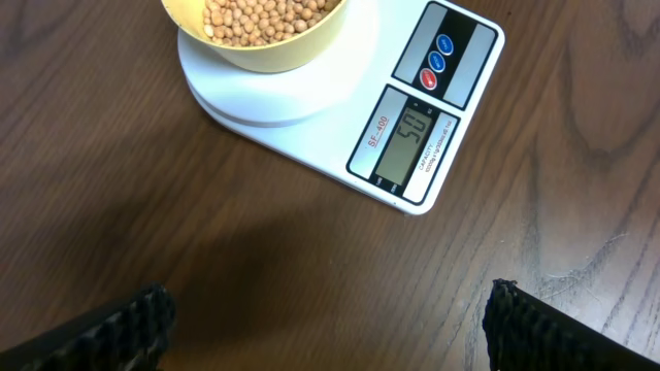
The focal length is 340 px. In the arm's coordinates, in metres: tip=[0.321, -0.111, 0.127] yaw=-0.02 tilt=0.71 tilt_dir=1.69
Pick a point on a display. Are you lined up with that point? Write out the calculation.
Display: pixel (410, 130)
Spot straight below the gripper: (353, 285)
Offset right in the image ~ 0.040 m
Offset up in the image ~ 0.101 m
Image right, in the arm's axes = (cos(yaw), sin(yaw)) = (cos(-0.02), sin(-0.02)) = (1.000, -0.020)
Image up, in the arm's axes = (-sin(yaw), cos(yaw)) = (0.020, 1.000)
Move = offset right * image right + offset up * image up = 0.040 * (1.000, -0.020) + 0.101 * (0.020, 1.000) = (0.042, 0.100) m
Goal = tip + move = (0.321, -0.111) + (0.042, 0.100) = (0.363, -0.011) m
Length of the move = sqrt(0.042**2 + 0.100**2) = 0.108 m
Lined up (within 0.02 m)? 0.108 >= 0.02, so no
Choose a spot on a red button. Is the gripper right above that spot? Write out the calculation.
Red button: pixel (427, 76)
Spot straight below the gripper: (353, 285)
Offset right in the image ~ 0.052 m
Offset up in the image ~ 0.140 m
Image right, in the arm's axes = (cos(yaw), sin(yaw)) = (cos(-0.02), sin(-0.02)) = (1.000, -0.020)
Image up, in the arm's axes = (-sin(yaw), cos(yaw)) = (0.020, 1.000)
Move = offset right * image right + offset up * image up = 0.052 * (1.000, -0.020) + 0.140 * (0.020, 1.000) = (0.055, 0.139) m
Goal = tip + move = (0.321, -0.111) + (0.055, 0.139) = (0.376, 0.028) m
Length of the move = sqrt(0.055**2 + 0.139**2) = 0.149 m
Lined up (within 0.02 m)? 0.149 >= 0.02, so no
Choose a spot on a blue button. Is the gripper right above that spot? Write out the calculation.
Blue button: pixel (446, 45)
Spot straight below the gripper: (353, 285)
Offset right in the image ~ 0.067 m
Offset up in the image ~ 0.163 m
Image right, in the arm's axes = (cos(yaw), sin(yaw)) = (cos(-0.02), sin(-0.02)) = (1.000, -0.020)
Image up, in the arm's axes = (-sin(yaw), cos(yaw)) = (0.020, 1.000)
Move = offset right * image right + offset up * image up = 0.067 * (1.000, -0.020) + 0.163 * (0.020, 1.000) = (0.070, 0.162) m
Goal = tip + move = (0.321, -0.111) + (0.070, 0.162) = (0.391, 0.051) m
Length of the move = sqrt(0.070**2 + 0.162**2) = 0.176 m
Lined up (within 0.02 m)? 0.176 >= 0.02, so no
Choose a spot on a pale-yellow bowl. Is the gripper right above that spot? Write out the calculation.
Pale-yellow bowl: pixel (281, 57)
Spot straight below the gripper: (353, 285)
Offset right in the image ~ -0.038 m
Offset up in the image ~ 0.129 m
Image right, in the arm's axes = (cos(yaw), sin(yaw)) = (cos(-0.02), sin(-0.02)) = (1.000, -0.020)
Image up, in the arm's axes = (-sin(yaw), cos(yaw)) = (0.020, 1.000)
Move = offset right * image right + offset up * image up = -0.038 * (1.000, -0.020) + 0.129 * (0.020, 1.000) = (-0.035, 0.130) m
Goal = tip + move = (0.321, -0.111) + (-0.035, 0.130) = (0.286, 0.019) m
Length of the move = sqrt((-0.035)**2 + 0.130**2) = 0.135 m
Lined up (within 0.02 m)? 0.135 >= 0.02, so no
